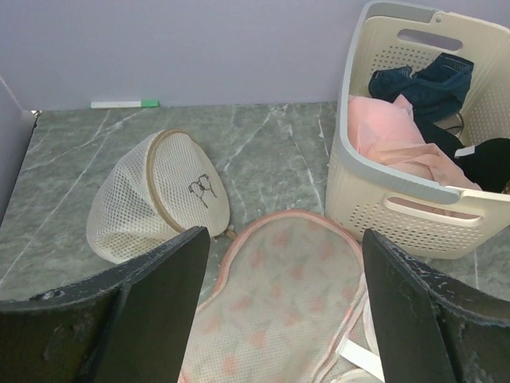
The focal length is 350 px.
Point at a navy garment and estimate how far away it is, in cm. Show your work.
Pixel: (435, 87)
Opposite edges: (385, 69), (465, 96)
Apparent size = √((465 − 385)² + (96 − 69)²) = 84 px
Physical size ≈ 14.3 cm
Distance = focal length × physical size ÷ apparent size = 350 × 14.3 ÷ 84 = 59.6 cm
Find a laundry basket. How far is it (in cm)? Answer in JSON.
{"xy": [371, 191], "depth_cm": 41.0}
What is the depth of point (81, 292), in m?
0.077
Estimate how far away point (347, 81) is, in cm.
44.2
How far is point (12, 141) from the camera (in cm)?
57.9
